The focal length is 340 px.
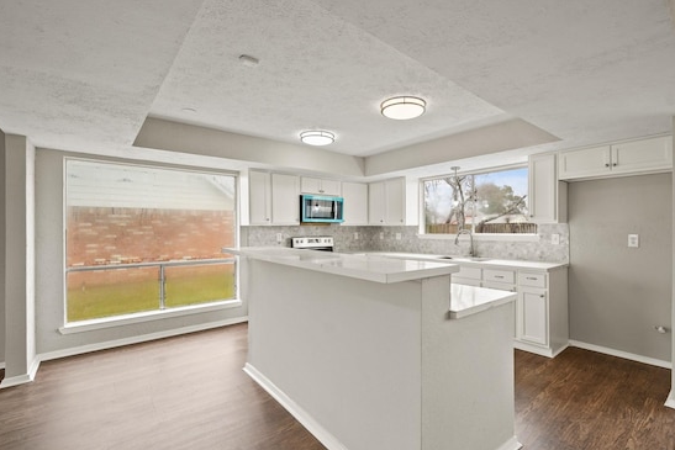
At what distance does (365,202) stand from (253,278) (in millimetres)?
3150

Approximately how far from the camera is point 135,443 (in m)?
2.31

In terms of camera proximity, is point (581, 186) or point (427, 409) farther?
point (581, 186)

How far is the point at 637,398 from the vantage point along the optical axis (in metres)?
2.54

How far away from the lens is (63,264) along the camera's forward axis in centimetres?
394

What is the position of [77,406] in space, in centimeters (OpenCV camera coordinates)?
(-200, 140, 282)

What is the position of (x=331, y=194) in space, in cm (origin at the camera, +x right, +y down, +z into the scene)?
(-8, -50, 551)

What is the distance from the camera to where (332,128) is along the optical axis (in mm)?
3930

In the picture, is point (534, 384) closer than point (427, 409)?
No

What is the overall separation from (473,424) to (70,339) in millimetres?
4197

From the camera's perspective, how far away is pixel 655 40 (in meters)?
1.42

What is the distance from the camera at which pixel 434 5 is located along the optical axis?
1.26 m

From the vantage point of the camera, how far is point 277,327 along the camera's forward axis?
288 centimetres

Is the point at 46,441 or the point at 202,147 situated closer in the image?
the point at 46,441

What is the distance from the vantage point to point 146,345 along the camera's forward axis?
4173mm

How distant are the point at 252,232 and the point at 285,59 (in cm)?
309

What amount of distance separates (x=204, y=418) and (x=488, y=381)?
199 cm

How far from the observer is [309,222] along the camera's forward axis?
206 inches

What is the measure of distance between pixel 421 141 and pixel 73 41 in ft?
12.2

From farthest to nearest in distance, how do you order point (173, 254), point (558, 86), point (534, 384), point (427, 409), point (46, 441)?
point (173, 254) → point (534, 384) → point (46, 441) → point (558, 86) → point (427, 409)

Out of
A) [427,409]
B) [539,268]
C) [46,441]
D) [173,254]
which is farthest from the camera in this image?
[173,254]

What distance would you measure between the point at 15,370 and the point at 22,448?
1.32 meters

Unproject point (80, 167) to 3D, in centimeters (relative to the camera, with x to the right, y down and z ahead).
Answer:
(-289, -66, 411)
